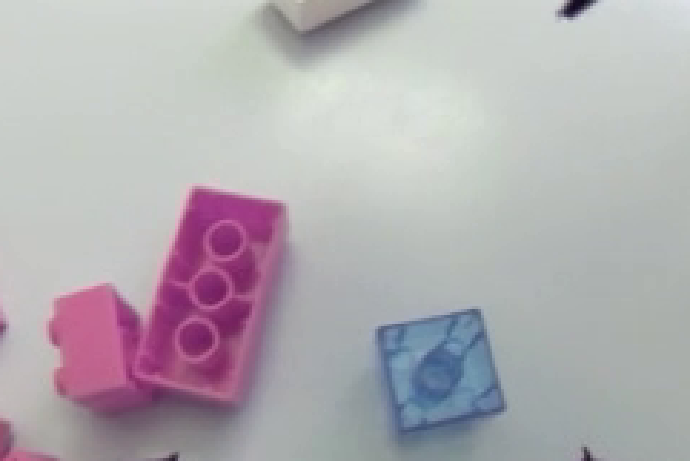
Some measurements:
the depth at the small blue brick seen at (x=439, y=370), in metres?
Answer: 0.186
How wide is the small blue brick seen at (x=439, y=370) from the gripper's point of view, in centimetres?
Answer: 3.1
